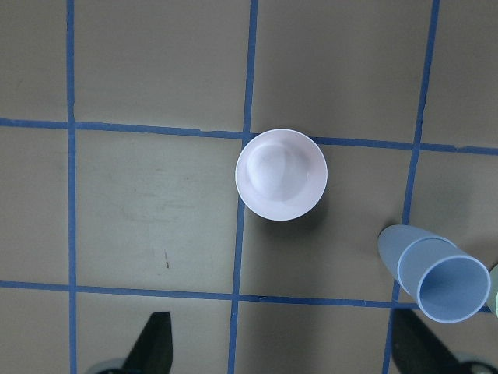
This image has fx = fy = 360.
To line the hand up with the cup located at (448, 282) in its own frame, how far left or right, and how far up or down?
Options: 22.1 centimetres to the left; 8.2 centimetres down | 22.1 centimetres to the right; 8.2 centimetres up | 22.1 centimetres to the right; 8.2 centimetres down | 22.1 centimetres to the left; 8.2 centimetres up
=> 22.1 centimetres to the right; 8.2 centimetres down
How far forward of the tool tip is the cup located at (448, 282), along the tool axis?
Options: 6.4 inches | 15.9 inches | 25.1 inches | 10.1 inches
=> 10.1 inches
